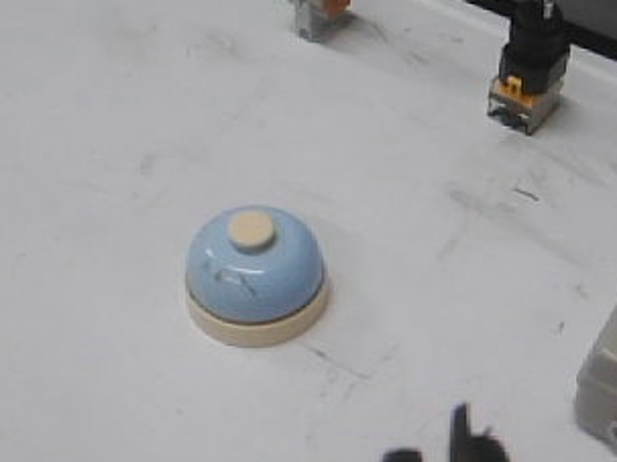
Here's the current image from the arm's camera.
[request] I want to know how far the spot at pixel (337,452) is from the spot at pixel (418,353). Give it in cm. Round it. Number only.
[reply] 6
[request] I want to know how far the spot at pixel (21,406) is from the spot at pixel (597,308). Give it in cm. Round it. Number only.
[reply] 25
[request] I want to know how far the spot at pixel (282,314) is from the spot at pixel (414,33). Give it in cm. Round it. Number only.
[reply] 24
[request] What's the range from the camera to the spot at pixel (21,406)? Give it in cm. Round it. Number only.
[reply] 42
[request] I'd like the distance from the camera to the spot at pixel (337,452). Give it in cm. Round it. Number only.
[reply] 40
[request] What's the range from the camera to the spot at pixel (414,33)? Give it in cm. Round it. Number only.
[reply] 59
